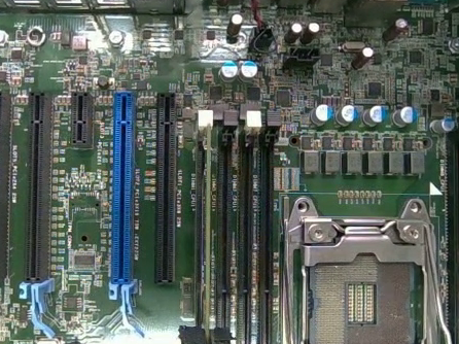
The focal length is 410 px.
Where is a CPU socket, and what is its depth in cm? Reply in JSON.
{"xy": [362, 293], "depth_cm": 19.6}
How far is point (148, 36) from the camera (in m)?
0.203
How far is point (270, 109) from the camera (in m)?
0.202
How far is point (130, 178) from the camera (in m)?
0.196
